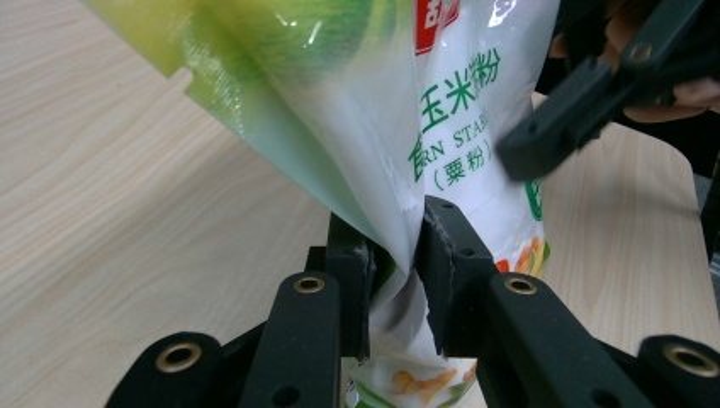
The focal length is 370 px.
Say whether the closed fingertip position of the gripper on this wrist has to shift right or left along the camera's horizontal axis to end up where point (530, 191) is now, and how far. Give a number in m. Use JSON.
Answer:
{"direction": "right", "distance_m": 0.047}

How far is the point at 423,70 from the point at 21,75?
0.292 m

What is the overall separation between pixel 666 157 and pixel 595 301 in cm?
17.5

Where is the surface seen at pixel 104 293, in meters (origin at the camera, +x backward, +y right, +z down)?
(-0.160, -0.112, 0.039)

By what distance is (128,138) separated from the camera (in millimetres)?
221

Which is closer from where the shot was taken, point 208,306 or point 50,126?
point 208,306

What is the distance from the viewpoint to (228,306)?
164 mm

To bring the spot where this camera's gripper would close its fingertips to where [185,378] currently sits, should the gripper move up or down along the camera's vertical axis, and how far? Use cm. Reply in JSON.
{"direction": "down", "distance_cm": 1.8}

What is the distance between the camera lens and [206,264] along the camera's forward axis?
17.6cm

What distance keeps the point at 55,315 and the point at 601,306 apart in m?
0.256

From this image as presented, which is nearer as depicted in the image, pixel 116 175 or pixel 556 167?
pixel 556 167

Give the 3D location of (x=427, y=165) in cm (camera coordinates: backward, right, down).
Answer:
(-9.4, 1.7, -1.0)

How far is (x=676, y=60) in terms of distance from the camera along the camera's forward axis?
0.357ft

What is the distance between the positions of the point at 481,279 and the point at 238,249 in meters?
0.139

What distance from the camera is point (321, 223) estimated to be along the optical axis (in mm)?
200

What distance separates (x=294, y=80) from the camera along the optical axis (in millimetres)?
61

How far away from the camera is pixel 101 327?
0.151 m

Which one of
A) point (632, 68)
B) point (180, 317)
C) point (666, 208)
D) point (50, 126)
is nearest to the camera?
point (632, 68)

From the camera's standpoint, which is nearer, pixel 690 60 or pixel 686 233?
pixel 690 60

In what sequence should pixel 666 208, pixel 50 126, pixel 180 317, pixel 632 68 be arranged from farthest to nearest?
pixel 666 208 > pixel 50 126 > pixel 180 317 > pixel 632 68

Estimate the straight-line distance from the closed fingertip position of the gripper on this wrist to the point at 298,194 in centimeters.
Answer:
10.8

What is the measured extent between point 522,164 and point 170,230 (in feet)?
0.541

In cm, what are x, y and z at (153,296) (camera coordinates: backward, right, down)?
(-16.2, -9.2, 4.1)

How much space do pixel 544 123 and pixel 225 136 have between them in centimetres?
18.8

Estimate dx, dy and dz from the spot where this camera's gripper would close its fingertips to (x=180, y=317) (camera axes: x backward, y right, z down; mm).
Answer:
(-45, -87, 41)

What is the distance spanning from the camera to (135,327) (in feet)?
0.502

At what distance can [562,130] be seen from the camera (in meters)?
0.111
